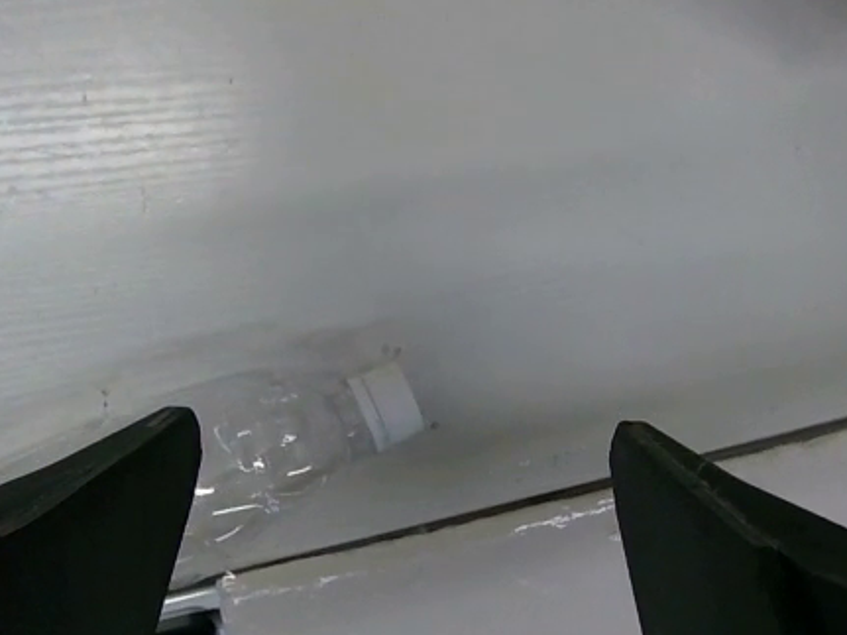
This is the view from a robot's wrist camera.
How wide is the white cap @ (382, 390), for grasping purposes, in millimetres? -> Around 21mm.
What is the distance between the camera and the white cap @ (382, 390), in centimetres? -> Around 29.7cm.
